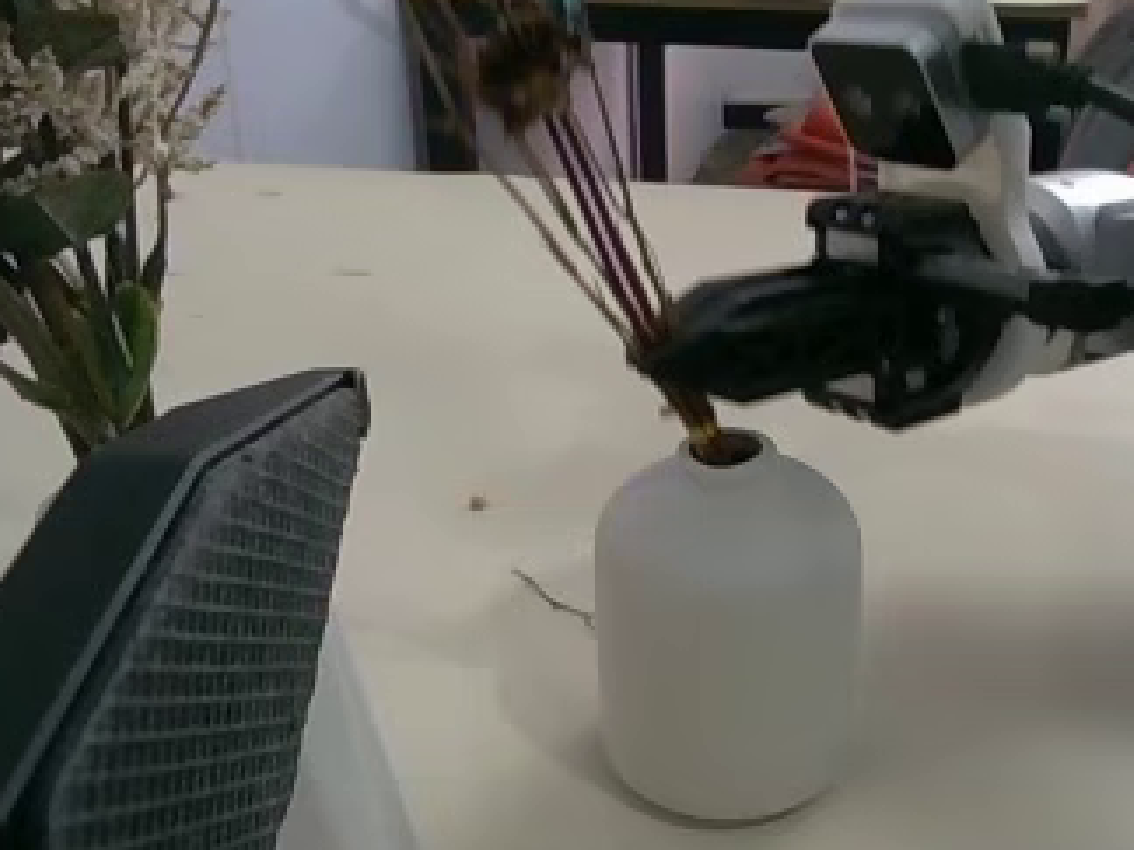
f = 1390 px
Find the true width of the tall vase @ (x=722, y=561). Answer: 6.8 centimeters
